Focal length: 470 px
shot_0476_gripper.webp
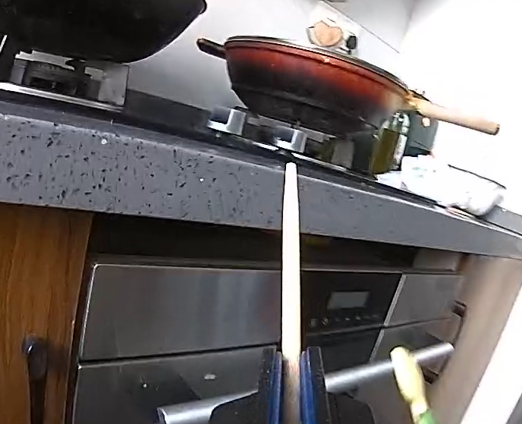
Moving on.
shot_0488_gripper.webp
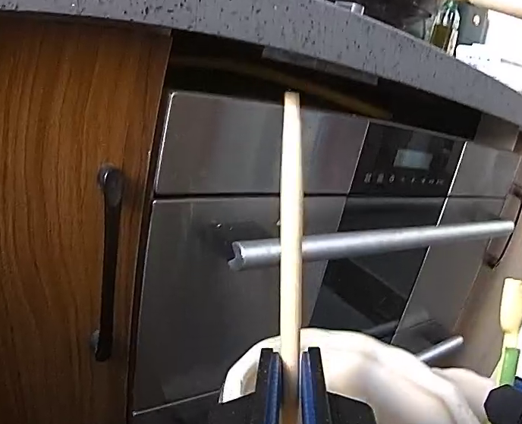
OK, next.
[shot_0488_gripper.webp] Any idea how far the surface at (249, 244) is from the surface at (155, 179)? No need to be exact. About 8 cm, straight-line.
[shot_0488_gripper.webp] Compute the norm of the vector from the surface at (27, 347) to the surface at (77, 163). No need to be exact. Close to 14 cm.
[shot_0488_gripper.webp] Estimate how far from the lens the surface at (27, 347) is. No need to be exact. I'd estimate 30 cm.
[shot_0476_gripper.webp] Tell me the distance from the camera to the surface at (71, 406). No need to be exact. That's 30 cm.
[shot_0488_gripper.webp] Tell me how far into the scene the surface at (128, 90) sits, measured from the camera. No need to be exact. Close to 28 cm.
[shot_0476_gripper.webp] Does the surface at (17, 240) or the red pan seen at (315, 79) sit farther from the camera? I'd go with the red pan seen at (315, 79).
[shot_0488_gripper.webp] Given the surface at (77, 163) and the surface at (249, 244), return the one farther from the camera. The surface at (249, 244).
